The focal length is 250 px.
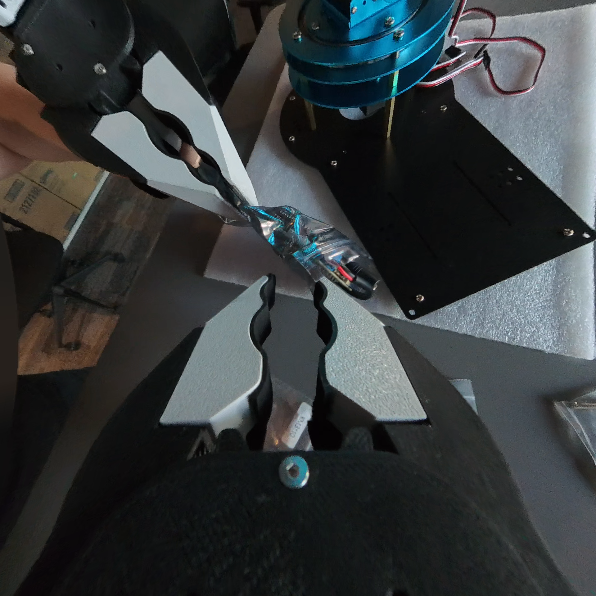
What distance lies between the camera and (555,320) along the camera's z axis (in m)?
0.157

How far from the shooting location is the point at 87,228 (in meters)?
1.915

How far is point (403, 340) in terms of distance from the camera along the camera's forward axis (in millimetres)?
87

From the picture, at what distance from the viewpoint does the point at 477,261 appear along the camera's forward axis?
173 mm

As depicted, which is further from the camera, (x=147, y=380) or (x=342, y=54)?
(x=342, y=54)

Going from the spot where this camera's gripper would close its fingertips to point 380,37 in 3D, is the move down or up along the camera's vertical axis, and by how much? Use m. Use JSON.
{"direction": "up", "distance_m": 0.154}

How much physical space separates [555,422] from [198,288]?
270 millimetres

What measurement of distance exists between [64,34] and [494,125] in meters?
0.296

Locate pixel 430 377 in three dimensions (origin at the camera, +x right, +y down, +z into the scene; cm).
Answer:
(3.9, 2.3, 7.4)

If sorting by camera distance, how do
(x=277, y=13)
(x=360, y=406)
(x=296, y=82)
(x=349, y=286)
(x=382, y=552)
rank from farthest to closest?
(x=277, y=13), (x=296, y=82), (x=349, y=286), (x=360, y=406), (x=382, y=552)

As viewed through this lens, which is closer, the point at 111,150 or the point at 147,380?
the point at 147,380

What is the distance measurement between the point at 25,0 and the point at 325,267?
21.4 cm

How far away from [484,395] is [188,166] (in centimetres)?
22.9

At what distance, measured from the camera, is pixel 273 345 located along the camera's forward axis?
19.9cm

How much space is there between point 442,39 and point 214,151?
7.30 inches

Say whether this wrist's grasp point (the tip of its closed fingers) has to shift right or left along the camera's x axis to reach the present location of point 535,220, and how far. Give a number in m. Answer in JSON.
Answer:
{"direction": "right", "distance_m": 0.165}

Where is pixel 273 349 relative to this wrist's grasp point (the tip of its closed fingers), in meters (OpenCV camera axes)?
(-0.018, 0.054, 0.044)

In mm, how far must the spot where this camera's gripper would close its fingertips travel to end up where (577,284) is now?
179

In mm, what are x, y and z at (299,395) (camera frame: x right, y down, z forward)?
(1, 71, 182)

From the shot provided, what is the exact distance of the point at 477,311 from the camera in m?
0.169

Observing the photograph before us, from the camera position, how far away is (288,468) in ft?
0.171

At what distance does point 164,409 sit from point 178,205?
10.22 inches

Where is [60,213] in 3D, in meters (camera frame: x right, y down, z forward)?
(-1.749, -0.625, 1.840)

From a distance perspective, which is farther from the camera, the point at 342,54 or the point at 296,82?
the point at 296,82

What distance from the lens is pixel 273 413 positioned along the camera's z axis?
0.183 m

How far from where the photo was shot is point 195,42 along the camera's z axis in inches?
45.51

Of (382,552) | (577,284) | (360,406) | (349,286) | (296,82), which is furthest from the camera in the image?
(296,82)
